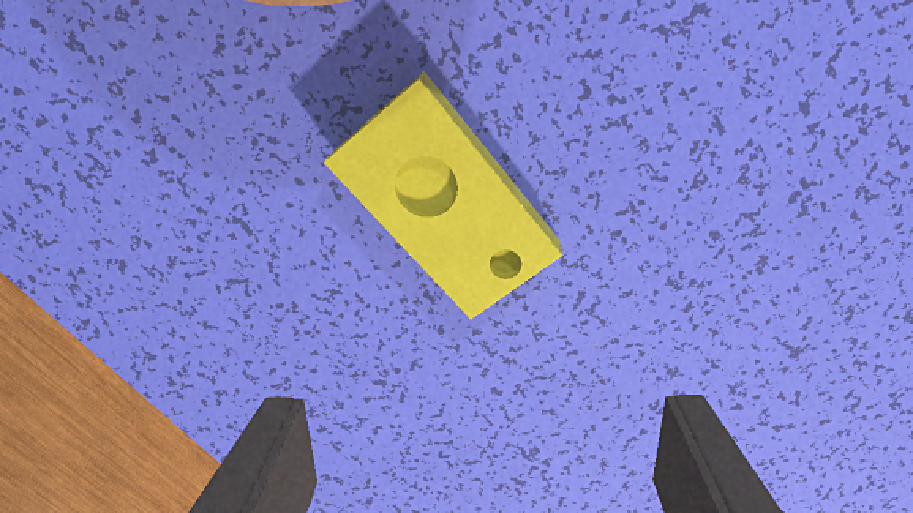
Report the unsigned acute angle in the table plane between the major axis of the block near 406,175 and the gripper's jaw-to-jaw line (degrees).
51
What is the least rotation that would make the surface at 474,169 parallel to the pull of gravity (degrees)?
90
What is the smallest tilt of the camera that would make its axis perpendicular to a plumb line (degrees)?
66
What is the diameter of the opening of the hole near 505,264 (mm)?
16
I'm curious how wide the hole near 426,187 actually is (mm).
28
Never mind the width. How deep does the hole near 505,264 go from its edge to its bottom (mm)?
7
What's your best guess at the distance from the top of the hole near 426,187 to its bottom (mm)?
5
